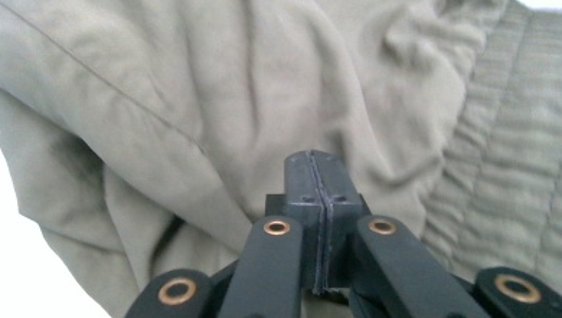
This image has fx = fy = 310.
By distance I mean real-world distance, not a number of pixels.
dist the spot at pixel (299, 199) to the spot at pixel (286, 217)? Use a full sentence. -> From the spot at pixel (299, 199) to the spot at pixel (286, 217) it is 8 millimetres.
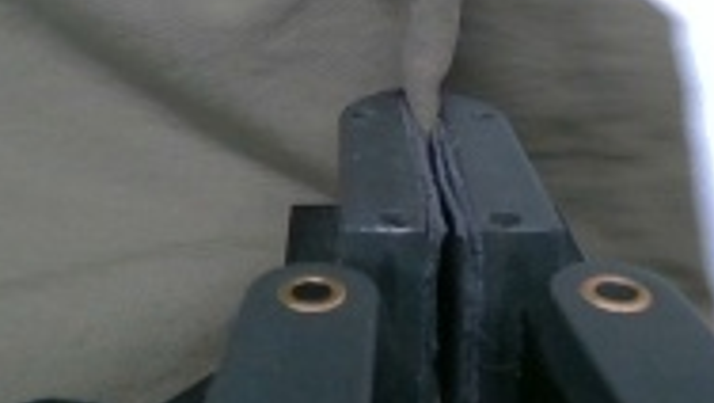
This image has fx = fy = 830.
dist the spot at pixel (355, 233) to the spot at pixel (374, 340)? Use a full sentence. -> From the spot at pixel (355, 233) to the spot at pixel (374, 340) it is 15 millimetres.
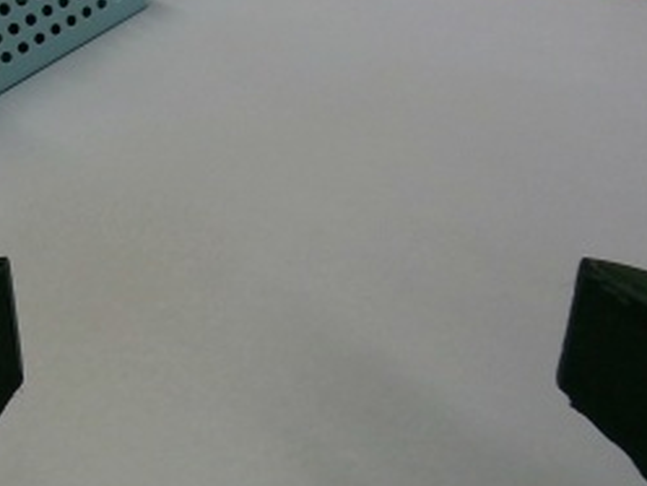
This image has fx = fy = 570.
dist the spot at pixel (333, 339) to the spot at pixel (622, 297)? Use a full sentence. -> From the spot at pixel (333, 339) to the spot at pixel (622, 297) it is 144 millimetres.
